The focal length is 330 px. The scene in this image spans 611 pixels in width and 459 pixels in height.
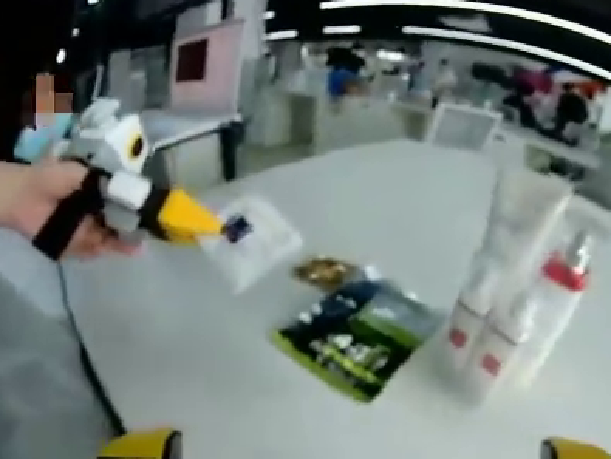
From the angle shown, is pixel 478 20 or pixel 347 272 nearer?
pixel 347 272

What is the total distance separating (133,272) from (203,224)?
9.39 inches

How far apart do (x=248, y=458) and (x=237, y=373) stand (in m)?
0.083

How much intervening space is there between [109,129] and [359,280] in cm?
31.5

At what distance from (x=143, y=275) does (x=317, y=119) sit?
2.763m

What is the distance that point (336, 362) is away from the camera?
0.270 meters

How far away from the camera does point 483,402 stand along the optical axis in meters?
0.216

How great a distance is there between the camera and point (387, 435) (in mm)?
204

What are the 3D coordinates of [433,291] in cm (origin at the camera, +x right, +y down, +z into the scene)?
(15.2, 7.1, 36.3)

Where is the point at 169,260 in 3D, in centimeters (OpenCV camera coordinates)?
(-19.2, 3.7, 43.4)

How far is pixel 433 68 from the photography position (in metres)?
3.713

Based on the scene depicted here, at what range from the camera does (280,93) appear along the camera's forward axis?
10.680 feet

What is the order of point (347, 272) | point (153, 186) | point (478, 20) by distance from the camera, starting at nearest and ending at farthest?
point (153, 186), point (347, 272), point (478, 20)

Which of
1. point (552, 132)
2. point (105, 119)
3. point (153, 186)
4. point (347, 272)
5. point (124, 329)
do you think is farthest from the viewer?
point (552, 132)

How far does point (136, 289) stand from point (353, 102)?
264.6 cm

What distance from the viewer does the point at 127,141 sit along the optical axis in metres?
0.268

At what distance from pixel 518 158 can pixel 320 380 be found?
2356mm

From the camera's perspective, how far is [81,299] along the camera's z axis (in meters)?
0.359

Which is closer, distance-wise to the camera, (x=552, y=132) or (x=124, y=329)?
(x=124, y=329)

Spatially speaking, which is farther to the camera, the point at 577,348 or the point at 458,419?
the point at 577,348

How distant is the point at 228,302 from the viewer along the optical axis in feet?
1.154

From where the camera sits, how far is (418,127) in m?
2.451

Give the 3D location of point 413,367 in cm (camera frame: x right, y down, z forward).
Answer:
(9.6, 12.1, 26.2)
